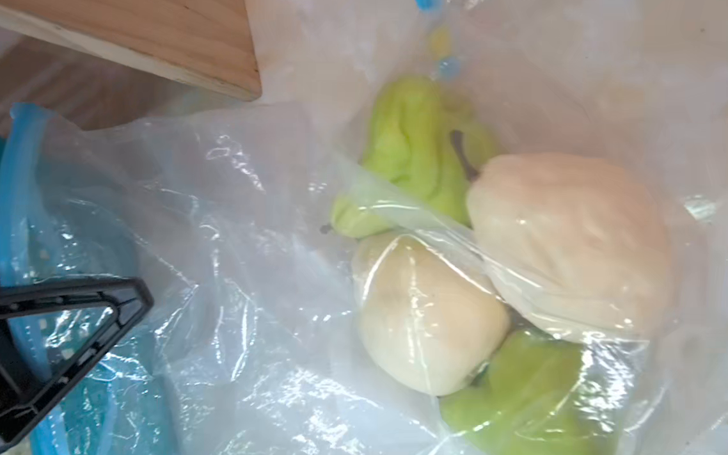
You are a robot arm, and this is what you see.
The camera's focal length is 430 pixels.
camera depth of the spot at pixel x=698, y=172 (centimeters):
19
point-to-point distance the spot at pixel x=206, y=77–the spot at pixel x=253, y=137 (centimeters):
5
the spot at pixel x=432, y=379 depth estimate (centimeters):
19
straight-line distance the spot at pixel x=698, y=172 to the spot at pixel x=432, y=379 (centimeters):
15
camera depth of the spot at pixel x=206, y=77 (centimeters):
27
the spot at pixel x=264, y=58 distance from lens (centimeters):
31
